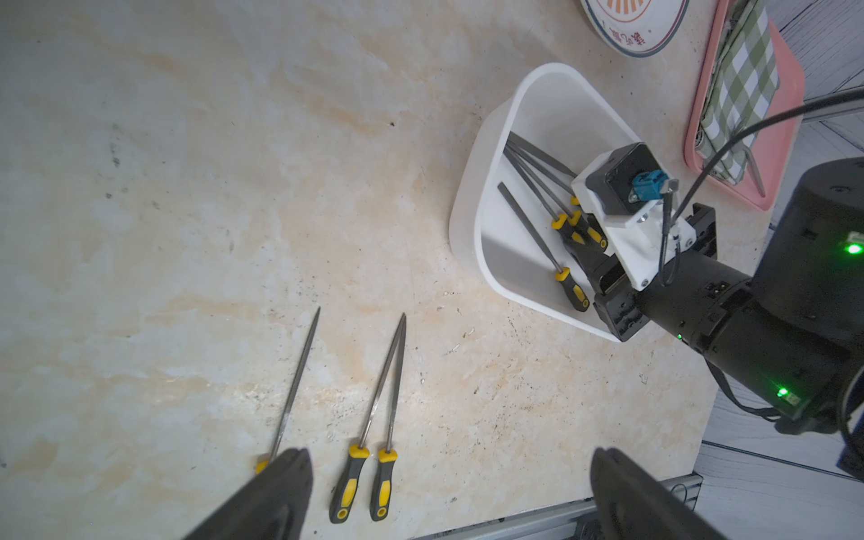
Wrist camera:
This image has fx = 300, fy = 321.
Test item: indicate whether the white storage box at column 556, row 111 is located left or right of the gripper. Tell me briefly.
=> Looks like right.
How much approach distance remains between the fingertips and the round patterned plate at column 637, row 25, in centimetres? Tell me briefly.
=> Around 33.1 centimetres forward.
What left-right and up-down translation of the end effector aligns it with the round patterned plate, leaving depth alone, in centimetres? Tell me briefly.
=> You'd go 20.7 centimetres right and 16.9 centimetres up.
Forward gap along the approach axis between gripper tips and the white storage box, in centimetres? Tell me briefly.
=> 22.8 centimetres along the approach axis.
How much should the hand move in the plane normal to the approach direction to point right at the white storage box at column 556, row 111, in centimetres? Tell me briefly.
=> The gripper should go 10.0 centimetres right and 9.2 centimetres up.
